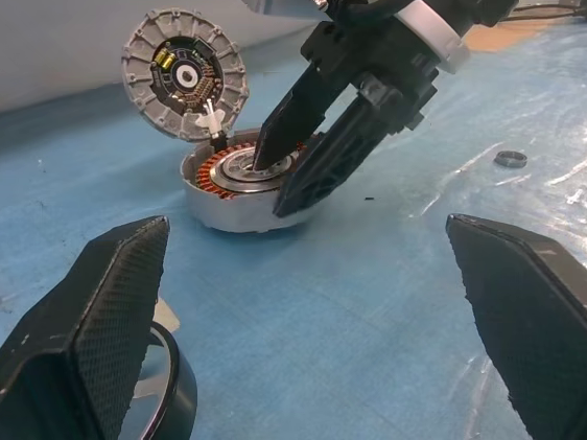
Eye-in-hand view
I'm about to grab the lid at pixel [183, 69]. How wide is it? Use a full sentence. The breadth of the lid at pixel [183, 69] is about 85 mm.
